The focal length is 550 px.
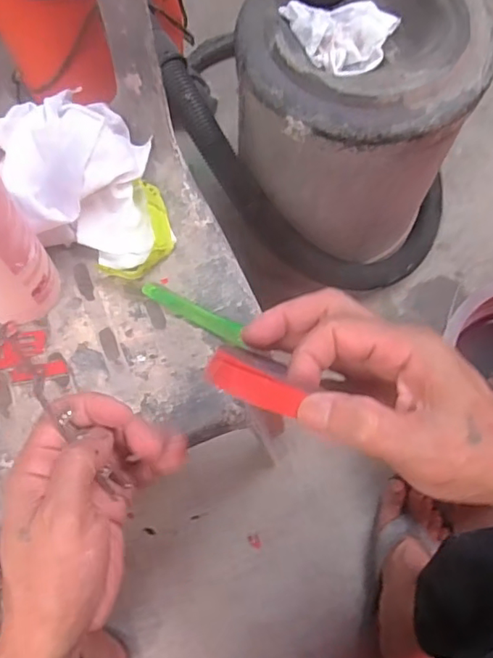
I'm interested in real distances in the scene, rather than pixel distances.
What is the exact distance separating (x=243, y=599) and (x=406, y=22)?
77.0 centimetres

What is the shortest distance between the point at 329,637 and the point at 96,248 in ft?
1.96

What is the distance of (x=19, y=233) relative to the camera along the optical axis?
0.42 metres

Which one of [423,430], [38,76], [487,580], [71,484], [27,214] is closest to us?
[423,430]

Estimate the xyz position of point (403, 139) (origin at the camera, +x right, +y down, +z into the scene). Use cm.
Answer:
(16.8, -20.3, 60.6)

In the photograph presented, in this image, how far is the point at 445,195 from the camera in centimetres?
97.6

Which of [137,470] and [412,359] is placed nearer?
[412,359]

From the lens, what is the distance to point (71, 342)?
0.50 meters

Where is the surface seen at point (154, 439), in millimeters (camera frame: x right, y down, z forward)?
(-53, 63, 308)

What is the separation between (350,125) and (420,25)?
17.3 centimetres

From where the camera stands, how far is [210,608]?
75.8cm

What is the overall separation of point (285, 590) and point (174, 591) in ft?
0.52

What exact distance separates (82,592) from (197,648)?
1.848 ft

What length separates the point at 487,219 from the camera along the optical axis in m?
0.98

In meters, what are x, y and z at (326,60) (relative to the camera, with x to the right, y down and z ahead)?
(0.092, -0.310, 0.650)

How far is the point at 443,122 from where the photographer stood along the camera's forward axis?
60.4 cm

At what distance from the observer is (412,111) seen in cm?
59.5

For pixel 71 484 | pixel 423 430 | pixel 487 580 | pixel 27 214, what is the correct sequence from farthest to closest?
1. pixel 27 214
2. pixel 487 580
3. pixel 71 484
4. pixel 423 430

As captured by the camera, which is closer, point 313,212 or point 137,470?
point 137,470

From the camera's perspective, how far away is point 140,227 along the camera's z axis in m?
0.53

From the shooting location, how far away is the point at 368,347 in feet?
0.89

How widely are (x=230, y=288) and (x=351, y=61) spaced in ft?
1.07
